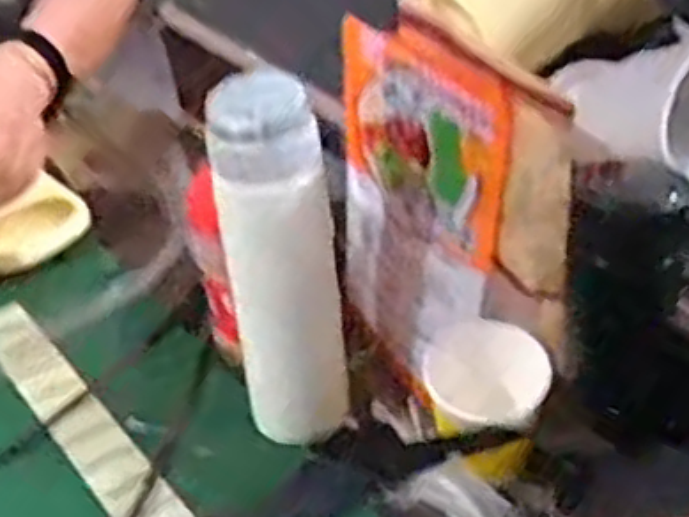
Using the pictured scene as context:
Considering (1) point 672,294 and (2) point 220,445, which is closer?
(1) point 672,294

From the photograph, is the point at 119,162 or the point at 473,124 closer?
the point at 473,124

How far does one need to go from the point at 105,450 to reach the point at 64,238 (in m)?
0.27

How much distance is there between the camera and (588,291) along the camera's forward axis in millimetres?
577

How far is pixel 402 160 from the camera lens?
26.77 inches

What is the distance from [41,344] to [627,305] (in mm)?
449

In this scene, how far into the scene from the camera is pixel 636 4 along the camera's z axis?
82.2cm

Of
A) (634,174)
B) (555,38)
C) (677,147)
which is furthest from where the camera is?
(555,38)

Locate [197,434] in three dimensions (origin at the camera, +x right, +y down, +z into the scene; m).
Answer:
(-0.095, 0.115, 0.704)

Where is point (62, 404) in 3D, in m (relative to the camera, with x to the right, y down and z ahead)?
(-0.189, 0.100, 0.745)

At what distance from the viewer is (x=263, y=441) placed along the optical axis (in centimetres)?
69.9

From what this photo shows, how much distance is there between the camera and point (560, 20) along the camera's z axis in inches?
35.53

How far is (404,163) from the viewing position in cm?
68.0

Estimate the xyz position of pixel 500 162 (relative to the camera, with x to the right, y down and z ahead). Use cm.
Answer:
(8.7, -5.4, 58.9)

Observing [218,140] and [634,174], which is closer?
[634,174]

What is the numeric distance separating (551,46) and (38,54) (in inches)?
17.09

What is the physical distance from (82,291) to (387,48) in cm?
42.4

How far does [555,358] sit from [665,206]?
110 millimetres

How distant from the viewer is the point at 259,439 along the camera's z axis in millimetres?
699

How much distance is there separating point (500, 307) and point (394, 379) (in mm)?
120

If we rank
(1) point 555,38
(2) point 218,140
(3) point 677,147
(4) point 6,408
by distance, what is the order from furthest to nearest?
(1) point 555,38
(4) point 6,408
(3) point 677,147
(2) point 218,140

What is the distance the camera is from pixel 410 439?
0.64 m

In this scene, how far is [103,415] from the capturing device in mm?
738
